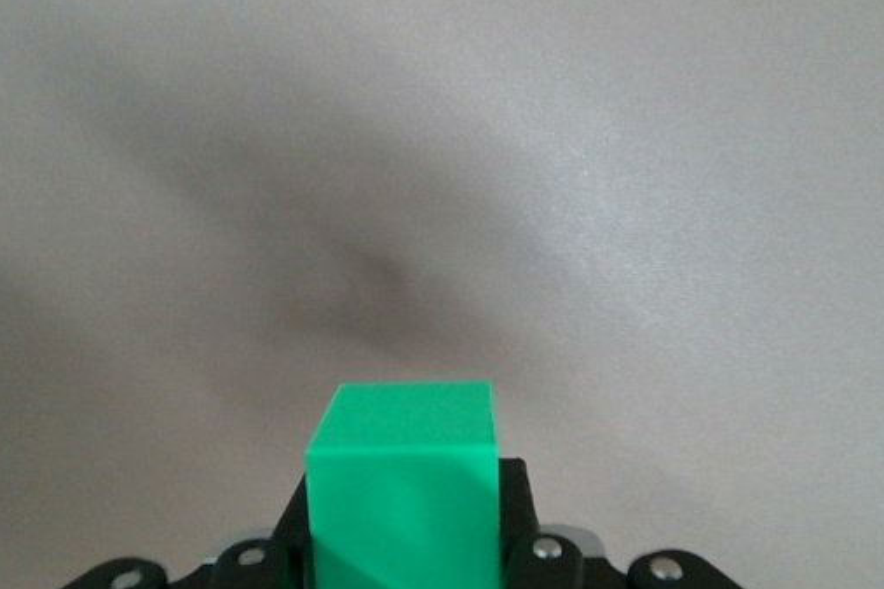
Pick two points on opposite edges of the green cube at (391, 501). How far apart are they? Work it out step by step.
Actual size ≈ 3.5 cm
Edges: (310, 503), (498, 499)
Size in pixels = √((498 - 310)² + (503 - 499)²) = 188 px
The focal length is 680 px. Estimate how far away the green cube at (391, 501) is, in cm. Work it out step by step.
Distance = focal length × actual size / size in pixels = 680 × 3.5 / 188 = 12.7 cm
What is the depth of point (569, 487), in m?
0.267
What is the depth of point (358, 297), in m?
0.260
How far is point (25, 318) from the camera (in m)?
0.263
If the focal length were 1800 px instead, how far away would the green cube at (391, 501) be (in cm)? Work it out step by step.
Distance = focal length × actual size / size in pixels = 1800 × 3.5 / 188 = 33.5 cm
